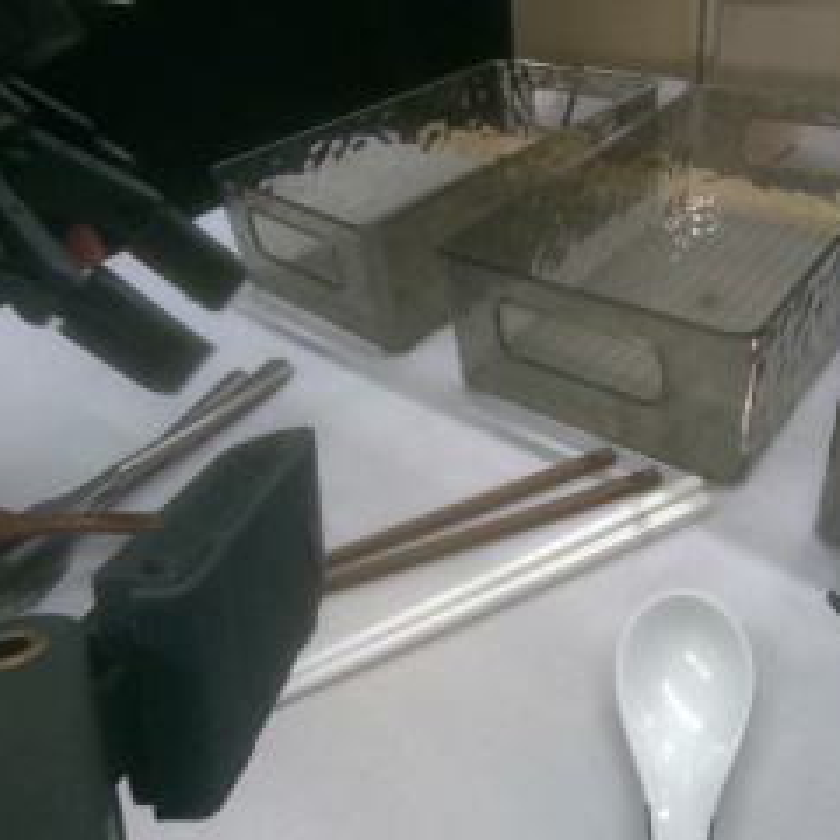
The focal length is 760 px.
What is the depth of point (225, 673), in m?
0.069
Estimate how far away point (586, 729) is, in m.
0.242
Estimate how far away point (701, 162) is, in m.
0.508
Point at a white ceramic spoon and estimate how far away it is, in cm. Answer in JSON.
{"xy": [684, 698], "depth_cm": 23.6}
